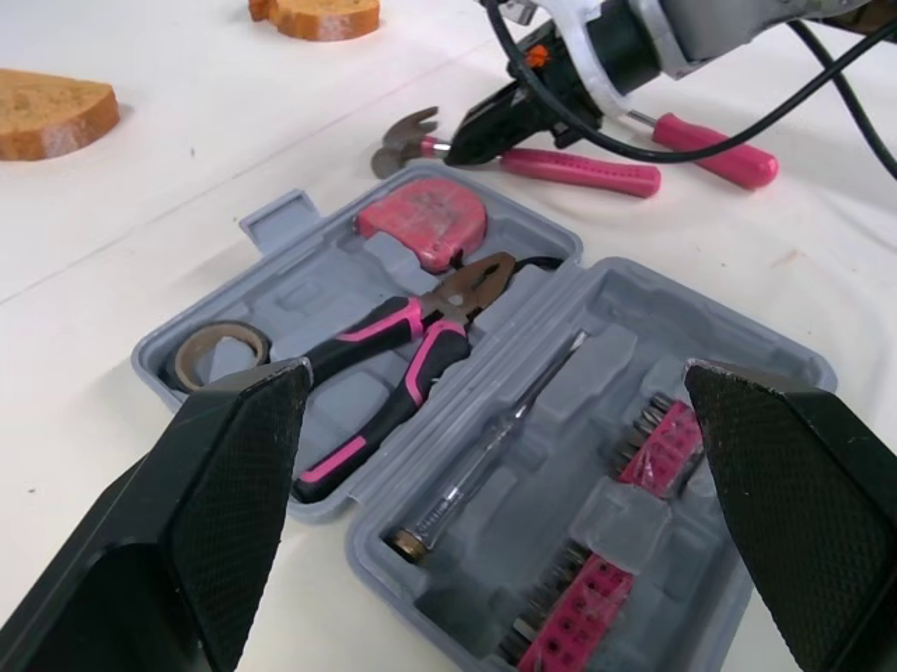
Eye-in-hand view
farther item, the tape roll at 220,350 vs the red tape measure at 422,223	the red tape measure
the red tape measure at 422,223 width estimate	5.9 cm
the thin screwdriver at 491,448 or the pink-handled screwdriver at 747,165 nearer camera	the thin screwdriver
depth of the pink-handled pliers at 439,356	24.4 cm
